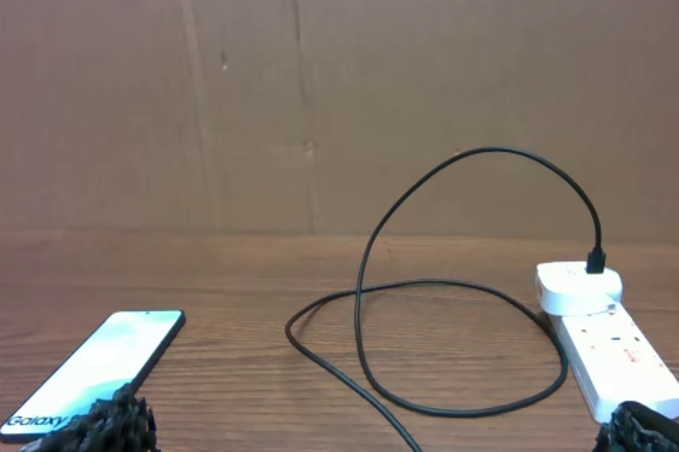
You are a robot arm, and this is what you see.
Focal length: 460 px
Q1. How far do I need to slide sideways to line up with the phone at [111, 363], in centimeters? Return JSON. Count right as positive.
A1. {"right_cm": -23.4}

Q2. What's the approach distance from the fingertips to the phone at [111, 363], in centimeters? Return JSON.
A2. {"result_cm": 24.0}

